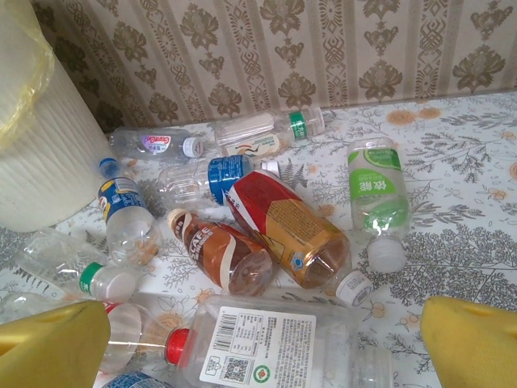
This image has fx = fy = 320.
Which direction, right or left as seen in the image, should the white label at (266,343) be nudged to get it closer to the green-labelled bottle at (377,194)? Right.
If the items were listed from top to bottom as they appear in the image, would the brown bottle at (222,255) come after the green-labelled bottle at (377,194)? Yes.
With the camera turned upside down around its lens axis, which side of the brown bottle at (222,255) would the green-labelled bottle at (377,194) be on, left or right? Left.
